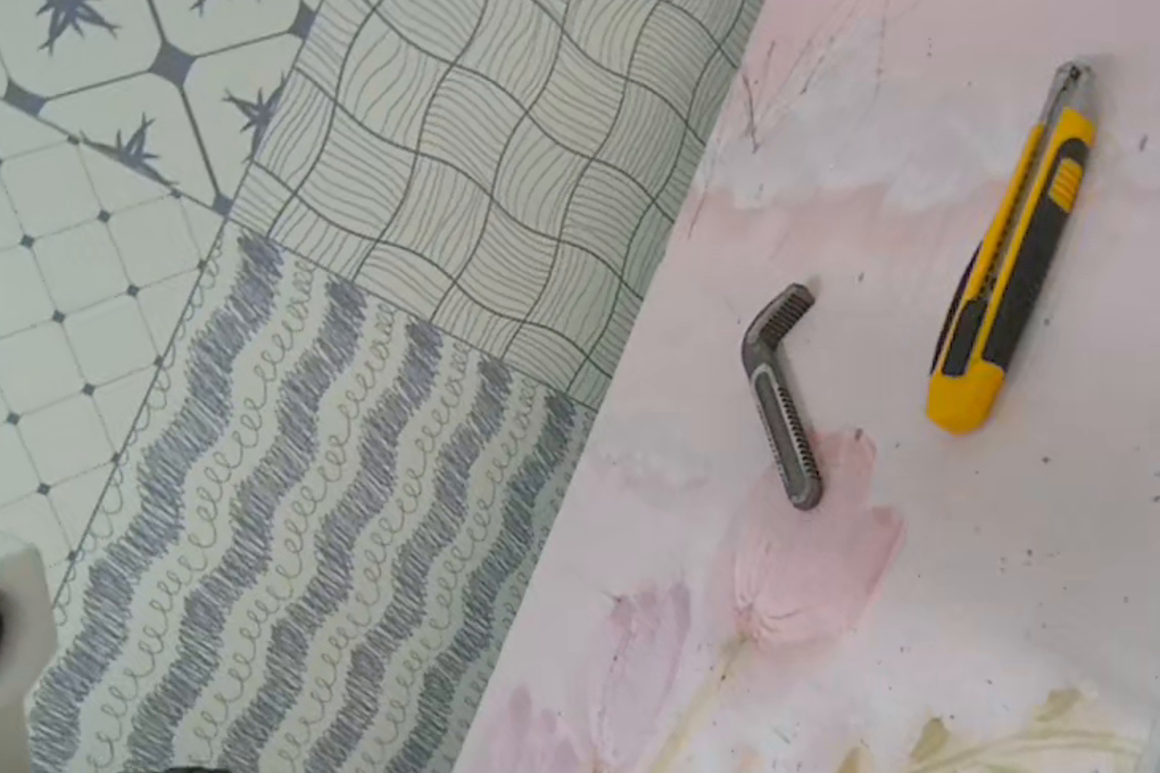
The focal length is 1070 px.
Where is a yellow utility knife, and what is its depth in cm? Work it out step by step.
Pixel: (993, 306)
Edge pixels: (943, 427), (1087, 72)
Apparent size = sqrt((1087 - 943)^2 + (427 - 72)^2) = 383 px
True size ≈ 15.4 cm
Distance from the camera = focal length * true size / apparent size = 1070 * 15.4 / 383 = 43.0 cm
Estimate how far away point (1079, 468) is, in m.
0.408
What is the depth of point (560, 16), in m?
0.715
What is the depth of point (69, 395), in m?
0.606
